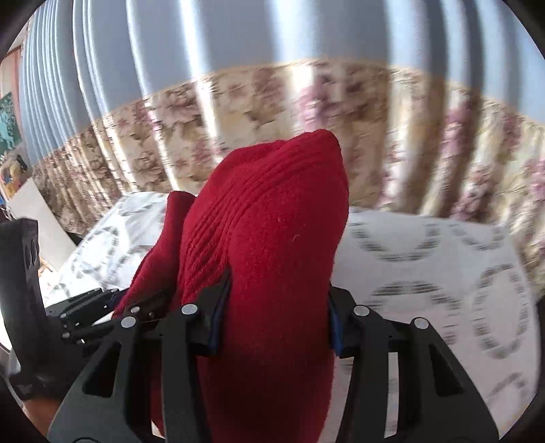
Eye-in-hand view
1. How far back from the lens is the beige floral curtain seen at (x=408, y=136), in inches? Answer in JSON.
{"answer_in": 12.7}
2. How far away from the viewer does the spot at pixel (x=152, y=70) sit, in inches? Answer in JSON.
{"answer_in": 16.2}
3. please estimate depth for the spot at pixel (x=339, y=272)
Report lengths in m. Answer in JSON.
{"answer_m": 0.269}
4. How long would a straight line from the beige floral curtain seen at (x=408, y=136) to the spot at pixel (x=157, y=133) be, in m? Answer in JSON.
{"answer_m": 0.663}
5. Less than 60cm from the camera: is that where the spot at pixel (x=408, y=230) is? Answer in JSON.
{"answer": true}
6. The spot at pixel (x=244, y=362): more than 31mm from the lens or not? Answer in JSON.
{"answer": true}
